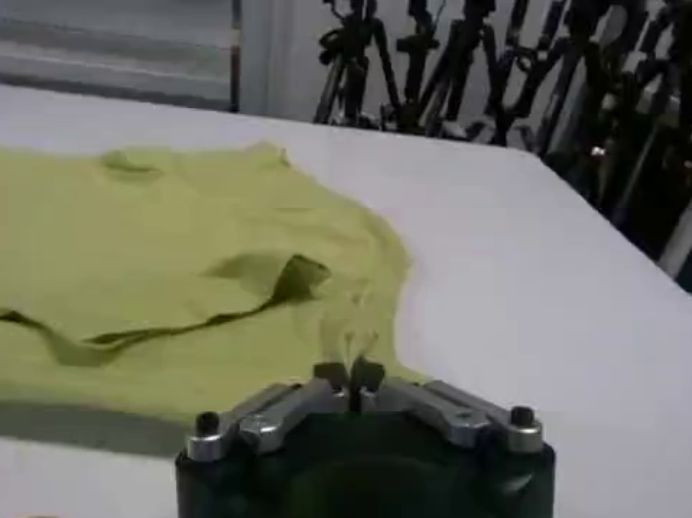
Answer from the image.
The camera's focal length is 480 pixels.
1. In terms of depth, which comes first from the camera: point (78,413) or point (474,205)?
Point (78,413)
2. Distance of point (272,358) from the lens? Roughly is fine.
244 millimeters
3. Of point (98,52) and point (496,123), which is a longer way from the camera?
Point (496,123)
